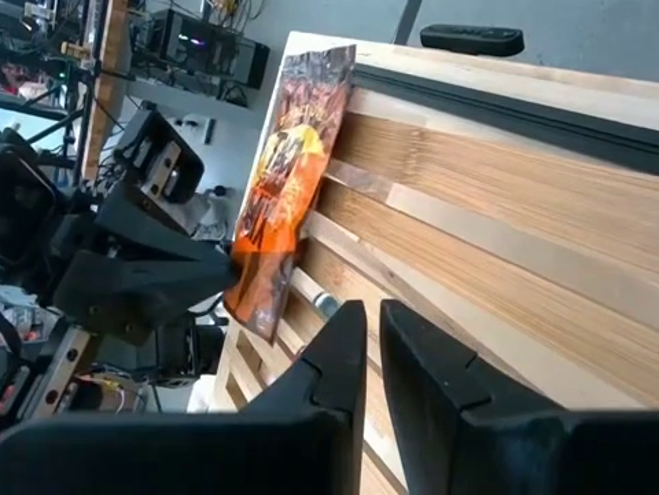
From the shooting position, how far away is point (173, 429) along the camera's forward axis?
0.033 meters

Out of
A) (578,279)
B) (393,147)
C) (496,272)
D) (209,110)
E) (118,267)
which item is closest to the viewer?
(118,267)

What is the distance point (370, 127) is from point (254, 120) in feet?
5.682

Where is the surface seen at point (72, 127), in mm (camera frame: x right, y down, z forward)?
(-1059, -495, 1812)

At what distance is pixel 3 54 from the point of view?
156.6cm

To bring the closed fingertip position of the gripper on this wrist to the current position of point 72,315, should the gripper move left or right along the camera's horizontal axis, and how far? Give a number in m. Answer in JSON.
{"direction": "left", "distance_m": 0.132}

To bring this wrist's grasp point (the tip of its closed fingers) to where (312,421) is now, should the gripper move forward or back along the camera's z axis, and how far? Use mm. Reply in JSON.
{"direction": "back", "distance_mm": 74}

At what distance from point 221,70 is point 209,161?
681 millimetres

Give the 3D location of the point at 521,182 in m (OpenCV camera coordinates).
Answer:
(0.127, -0.043, 0.291)

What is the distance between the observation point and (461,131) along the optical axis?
333 millimetres

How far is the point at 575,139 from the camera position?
0.251 m

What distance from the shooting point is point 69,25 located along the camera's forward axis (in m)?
2.129

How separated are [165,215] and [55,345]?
0.275ft

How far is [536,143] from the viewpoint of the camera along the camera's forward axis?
281 mm

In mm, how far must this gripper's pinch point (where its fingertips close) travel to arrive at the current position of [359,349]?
34

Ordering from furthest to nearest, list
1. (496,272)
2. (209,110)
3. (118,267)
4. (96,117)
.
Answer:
(209,110), (96,117), (496,272), (118,267)

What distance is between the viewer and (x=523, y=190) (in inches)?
11.39

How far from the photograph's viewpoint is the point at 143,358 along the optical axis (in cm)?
48.5

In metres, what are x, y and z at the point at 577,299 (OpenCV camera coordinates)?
(0.145, 0.030, 0.257)

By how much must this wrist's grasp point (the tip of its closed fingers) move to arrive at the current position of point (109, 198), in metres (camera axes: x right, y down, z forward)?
(-0.124, -0.043, 0.118)

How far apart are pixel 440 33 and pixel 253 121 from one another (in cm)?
171.2

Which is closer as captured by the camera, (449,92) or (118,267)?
(118,267)

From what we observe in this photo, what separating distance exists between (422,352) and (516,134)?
25.5cm

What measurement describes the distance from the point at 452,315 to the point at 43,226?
0.881 feet

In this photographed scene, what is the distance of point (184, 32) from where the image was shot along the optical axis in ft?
7.051

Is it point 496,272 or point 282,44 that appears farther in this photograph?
point 282,44

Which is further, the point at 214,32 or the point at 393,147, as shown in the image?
the point at 214,32
